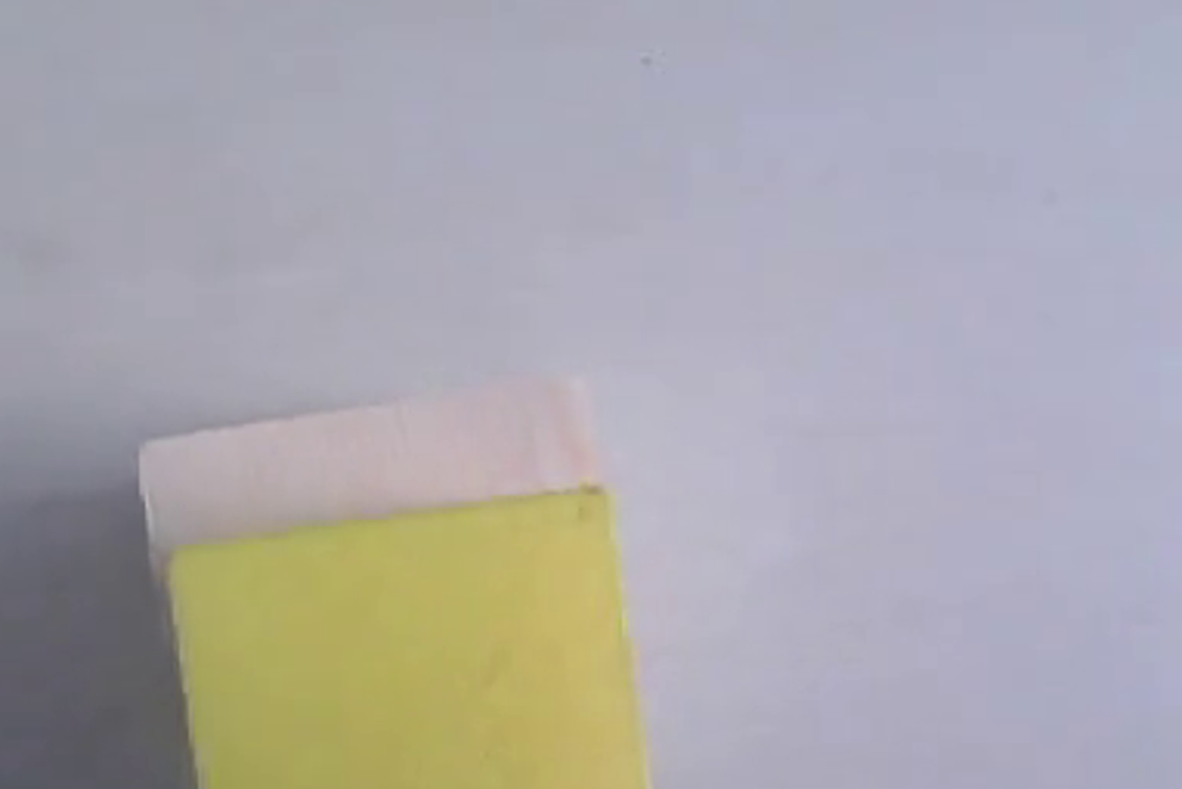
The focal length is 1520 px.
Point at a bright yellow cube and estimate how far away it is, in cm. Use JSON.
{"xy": [413, 685], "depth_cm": 20.3}
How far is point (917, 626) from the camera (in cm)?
35.8
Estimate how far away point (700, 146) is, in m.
0.352
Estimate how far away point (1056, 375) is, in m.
0.363
